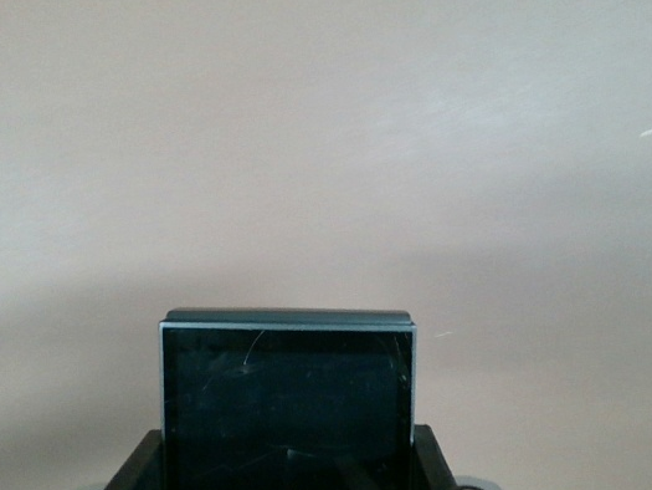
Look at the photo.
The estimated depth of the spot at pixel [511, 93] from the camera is 33.4 cm.
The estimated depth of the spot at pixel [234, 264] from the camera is 32.9 cm.
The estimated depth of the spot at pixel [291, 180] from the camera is 32.8 cm.
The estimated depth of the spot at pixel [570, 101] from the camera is 33.8 cm.
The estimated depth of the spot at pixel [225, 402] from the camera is 13.4 cm.
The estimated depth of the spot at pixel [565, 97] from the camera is 33.7 cm.
